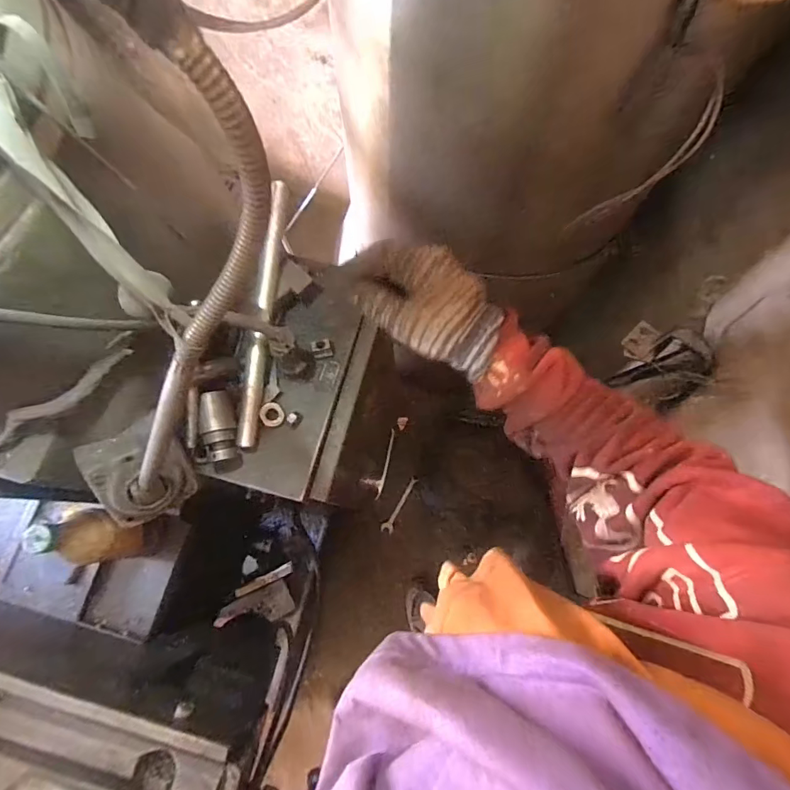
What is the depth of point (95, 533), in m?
0.549
